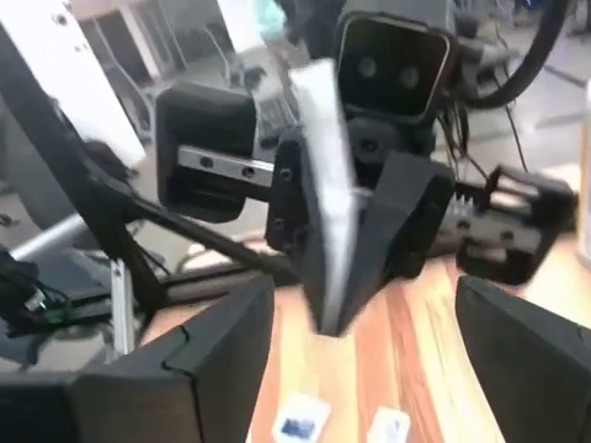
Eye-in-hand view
[request] Where along the depth axis is pixel (579, 47), counting from the camera?
(1) 1790 mm (2) 7848 mm (3) 3748 mm (4) 855 mm
[reply] 3
[request] Estimate the camera's range to pixel (405, 295).
(1) 328 mm (2) 520 mm
[reply] 2
[request] How far from the camera would you say pixel (10, 324) is?
(1) 1544 mm (2) 707 mm
[reply] 2
[request] Which of pixel (464, 47) and pixel (127, 100) is at the greater distance from the camera?
(1) pixel (127, 100) (2) pixel (464, 47)
[reply] 1
[request] please estimate depth for pixel (47, 23)
(1) 758 mm (2) 2028 mm (3) 1240 mm (4) 3316 mm
[reply] 4
[request] So how far is pixel (579, 47) from pixel (47, 23)?
(1) 44447 mm (2) 21193 mm (3) 4818 mm (4) 10105 mm
[reply] 3
